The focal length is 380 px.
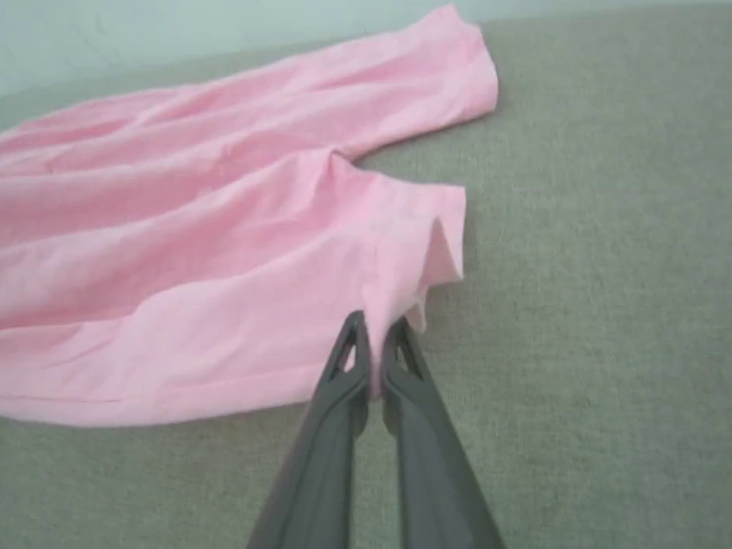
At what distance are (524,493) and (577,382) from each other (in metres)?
0.050

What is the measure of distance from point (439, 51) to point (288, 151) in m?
0.130

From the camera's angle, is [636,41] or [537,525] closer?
[537,525]

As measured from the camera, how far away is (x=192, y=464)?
0.536 feet

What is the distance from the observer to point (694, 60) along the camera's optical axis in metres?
0.248

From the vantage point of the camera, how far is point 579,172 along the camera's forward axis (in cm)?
21.8

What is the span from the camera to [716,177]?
0.198 metres

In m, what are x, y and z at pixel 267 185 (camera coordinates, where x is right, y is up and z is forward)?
(-0.058, 0.052, 0.234)

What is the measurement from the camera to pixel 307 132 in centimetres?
25.9

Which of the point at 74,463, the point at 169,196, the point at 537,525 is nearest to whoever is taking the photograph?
the point at 537,525

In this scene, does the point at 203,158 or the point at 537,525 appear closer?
the point at 537,525

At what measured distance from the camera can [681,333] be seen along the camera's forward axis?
154 millimetres

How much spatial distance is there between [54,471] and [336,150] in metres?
0.226

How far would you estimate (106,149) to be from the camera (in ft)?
0.912

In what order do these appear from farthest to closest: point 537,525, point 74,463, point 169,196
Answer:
point 169,196
point 74,463
point 537,525

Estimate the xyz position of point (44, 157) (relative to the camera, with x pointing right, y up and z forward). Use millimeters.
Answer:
(-223, 81, 274)

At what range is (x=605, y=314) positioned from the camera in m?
0.166

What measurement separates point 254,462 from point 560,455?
0.406 feet

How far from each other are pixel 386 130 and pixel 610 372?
19.0cm

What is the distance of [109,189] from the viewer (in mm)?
256

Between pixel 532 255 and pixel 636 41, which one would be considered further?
pixel 636 41

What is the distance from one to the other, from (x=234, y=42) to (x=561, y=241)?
1.622 ft

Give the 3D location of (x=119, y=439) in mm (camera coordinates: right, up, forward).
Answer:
(-116, -78, 177)
